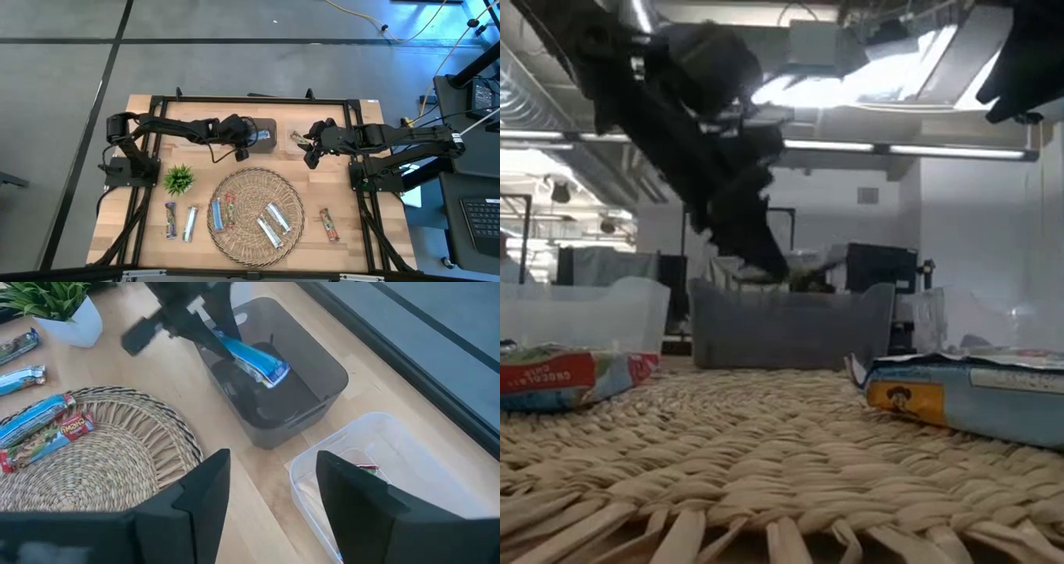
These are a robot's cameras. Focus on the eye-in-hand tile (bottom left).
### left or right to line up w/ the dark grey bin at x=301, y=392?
right

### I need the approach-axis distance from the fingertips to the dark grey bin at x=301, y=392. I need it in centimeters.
about 28.9 cm

